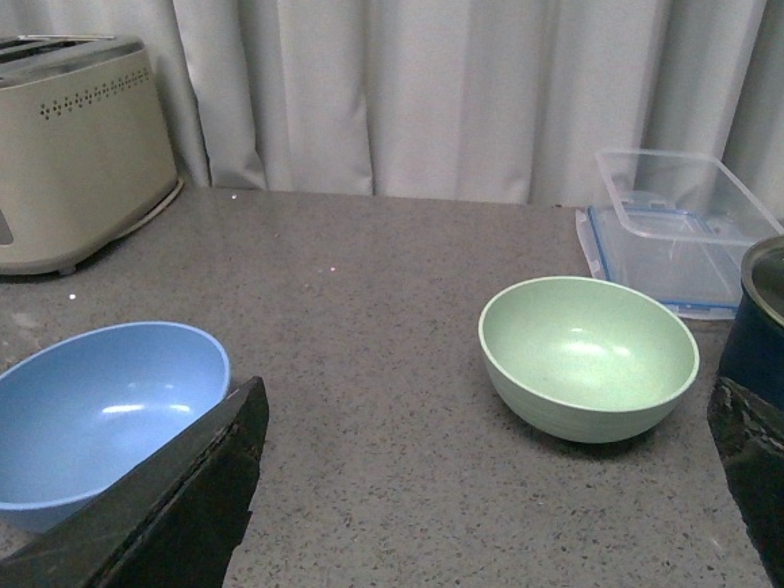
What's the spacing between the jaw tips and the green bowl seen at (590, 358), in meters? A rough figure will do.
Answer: 0.32 meters
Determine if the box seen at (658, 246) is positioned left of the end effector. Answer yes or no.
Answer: No
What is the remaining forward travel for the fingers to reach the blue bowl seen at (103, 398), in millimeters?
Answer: 186 millimeters
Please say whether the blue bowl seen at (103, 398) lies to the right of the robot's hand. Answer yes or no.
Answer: No
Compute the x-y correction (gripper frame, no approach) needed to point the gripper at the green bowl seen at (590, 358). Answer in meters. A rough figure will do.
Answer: Right 0.11 meters, down 0.18 meters
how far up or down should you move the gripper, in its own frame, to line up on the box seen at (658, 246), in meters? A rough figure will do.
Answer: Down 0.13 meters
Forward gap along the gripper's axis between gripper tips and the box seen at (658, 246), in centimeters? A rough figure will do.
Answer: 31 centimeters
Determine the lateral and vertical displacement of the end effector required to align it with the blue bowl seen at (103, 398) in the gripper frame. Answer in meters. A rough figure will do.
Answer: Left 0.23 meters, down 0.18 meters
